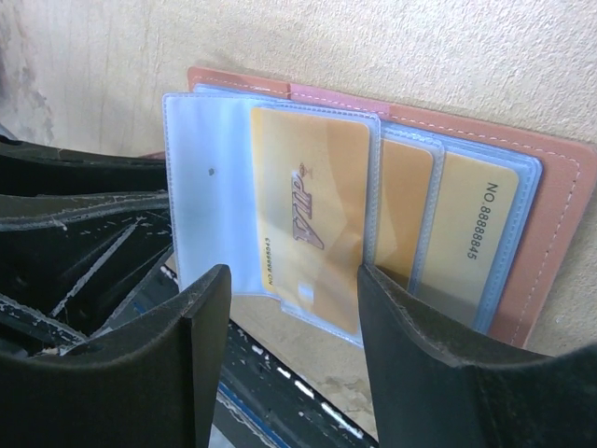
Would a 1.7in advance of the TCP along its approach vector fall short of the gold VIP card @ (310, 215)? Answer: nope
